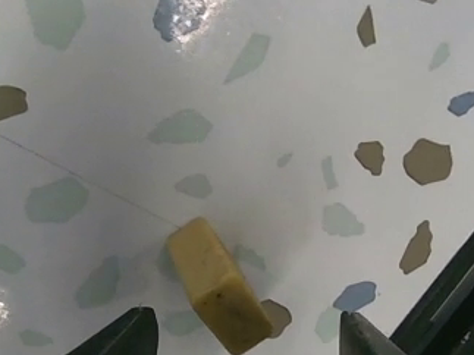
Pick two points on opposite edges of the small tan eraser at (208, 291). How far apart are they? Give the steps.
Actual span ≈ 1.3 cm
Opposite edges: (191, 303), (240, 272)
Apparent span = √((240 - 191)² + (303 - 272)²) = 58 px
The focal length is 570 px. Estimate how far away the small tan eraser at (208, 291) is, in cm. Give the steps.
Depth = focal length · actual span / apparent span = 570 · 1.3 / 58 = 12.8 cm
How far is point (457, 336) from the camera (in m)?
0.217
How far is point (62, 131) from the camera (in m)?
0.134
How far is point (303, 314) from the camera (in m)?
0.185
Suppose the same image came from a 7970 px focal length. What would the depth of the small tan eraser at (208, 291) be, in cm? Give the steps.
Depth = focal length · actual span / apparent span = 7970 · 1.3 / 58 = 178.6 cm
